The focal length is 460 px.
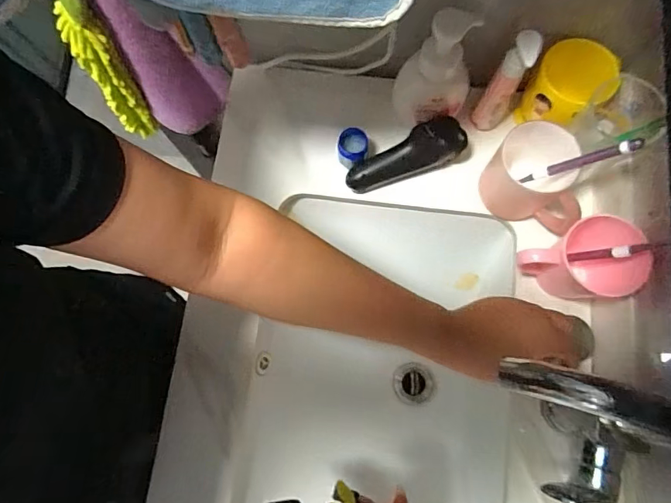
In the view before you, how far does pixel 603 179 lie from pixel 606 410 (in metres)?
0.365

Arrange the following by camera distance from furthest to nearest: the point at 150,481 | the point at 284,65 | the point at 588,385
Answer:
the point at 284,65 → the point at 150,481 → the point at 588,385

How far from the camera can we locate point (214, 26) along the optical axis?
1.444ft

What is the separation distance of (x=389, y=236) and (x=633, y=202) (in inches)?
11.66

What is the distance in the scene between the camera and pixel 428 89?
530 mm

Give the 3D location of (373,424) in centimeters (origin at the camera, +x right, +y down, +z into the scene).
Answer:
(5.5, 25.1, 66.1)

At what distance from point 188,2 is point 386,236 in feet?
1.382

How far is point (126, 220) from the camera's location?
276 millimetres

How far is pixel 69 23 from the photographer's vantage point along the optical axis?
1.693 feet

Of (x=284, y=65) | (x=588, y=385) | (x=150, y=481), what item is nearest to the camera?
(x=588, y=385)

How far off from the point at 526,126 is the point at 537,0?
5.16 inches

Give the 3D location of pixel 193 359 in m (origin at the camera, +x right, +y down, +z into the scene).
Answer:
(-0.170, 0.130, 0.547)

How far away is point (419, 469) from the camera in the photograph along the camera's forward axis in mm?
629

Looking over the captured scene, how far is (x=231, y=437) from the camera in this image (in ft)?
1.738

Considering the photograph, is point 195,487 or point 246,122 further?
point 246,122

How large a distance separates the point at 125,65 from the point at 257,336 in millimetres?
384

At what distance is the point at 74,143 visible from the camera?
23.7 centimetres

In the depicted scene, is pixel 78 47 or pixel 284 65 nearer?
pixel 78 47

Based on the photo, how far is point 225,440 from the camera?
0.527 metres

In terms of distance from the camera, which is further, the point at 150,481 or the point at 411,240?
the point at 411,240

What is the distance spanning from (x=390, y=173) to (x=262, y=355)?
28.1 cm

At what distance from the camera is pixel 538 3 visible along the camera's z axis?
0.483 m

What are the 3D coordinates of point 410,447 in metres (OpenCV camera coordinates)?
(0.106, 0.279, 0.649)
